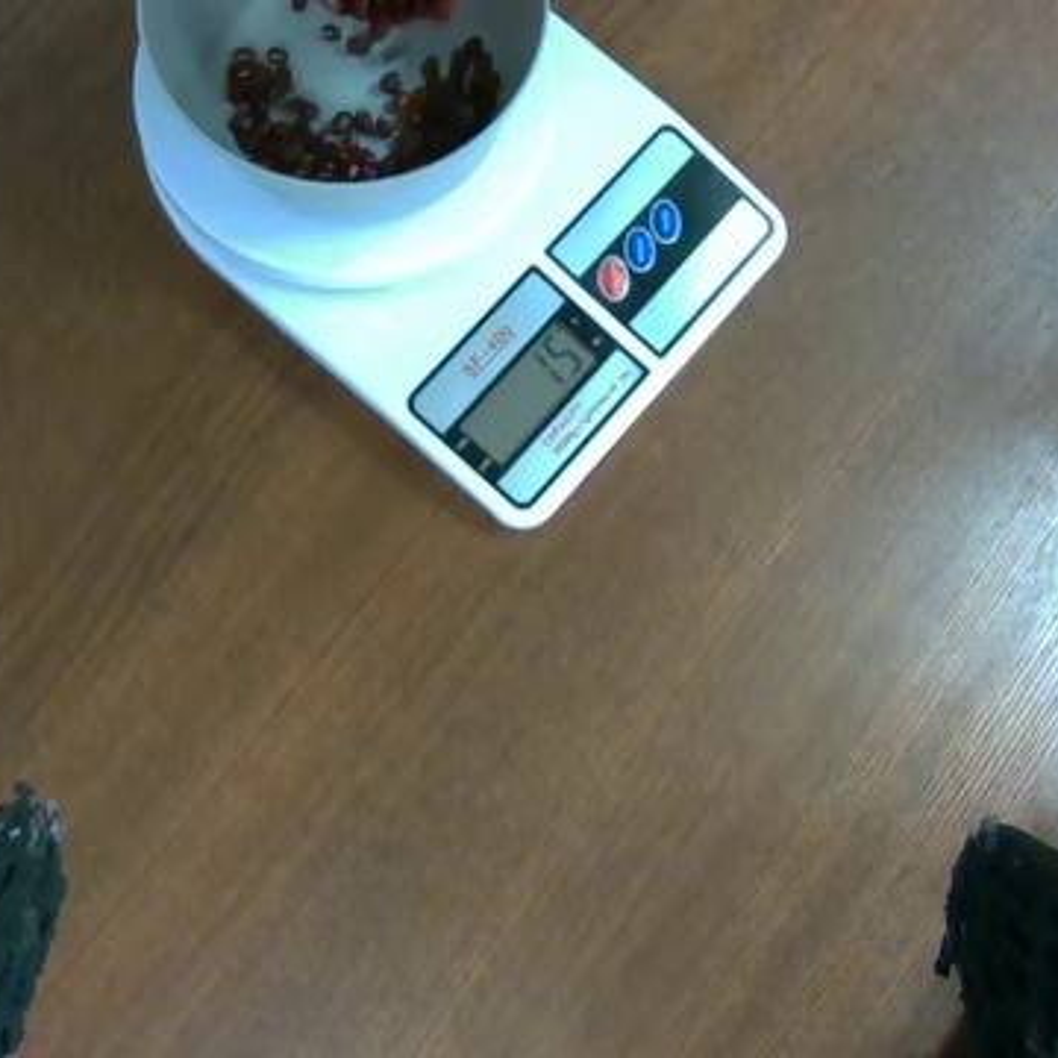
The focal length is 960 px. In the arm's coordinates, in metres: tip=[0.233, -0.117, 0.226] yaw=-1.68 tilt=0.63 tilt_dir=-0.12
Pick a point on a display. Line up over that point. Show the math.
Display: pixel (551, 371)
Where the gripper would land: (507, 748)
Gap right in the image ~ 0.013 m
Gap up in the image ~ 0.128 m
Image right, in the arm's axes = (cos(yaw), sin(yaw)) = (cos(-1.68), sin(-1.68)) = (-0.109, -0.994)
Image up, in the arm's axes = (-sin(yaw), cos(yaw)) = (0.994, -0.109)
Move = gap right * image right + gap up * image up = 0.013 * (-0.109, -0.994) + 0.128 * (0.994, -0.109) = (0.126, -0.027) m
Goal = tip + move = (0.233, -0.117) + (0.126, -0.027) = (0.359, -0.144) m
Length of the move = sqrt(0.126**2 + (-0.027)**2) = 0.129 m
Lined up to begin with (within 0.02 m)? 0.129 >= 0.02, so no
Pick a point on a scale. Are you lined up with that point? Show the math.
Scale: pixel (509, 310)
Where the gripper would land: (507, 748)
Gap right in the image ~ -0.001 m
Gap up in the image ~ 0.149 m
Image right, in the arm's axes = (cos(yaw), sin(yaw)) = (cos(-1.68), sin(-1.68)) = (-0.109, -0.994)
Image up, in the arm's axes = (-sin(yaw), cos(yaw)) = (0.994, -0.109)
Move = gap right * image right + gap up * image up = -0.001 * (-0.109, -0.994) + 0.149 * (0.994, -0.109) = (0.148, -0.015) m
Goal = tip + move = (0.233, -0.117) + (0.148, -0.015) = (0.381, -0.132) m
Length of the move = sqrt(0.148**2 + (-0.015)**2) = 0.149 m
Lined up (within 0.02 m)? 0.149 >= 0.02, so no
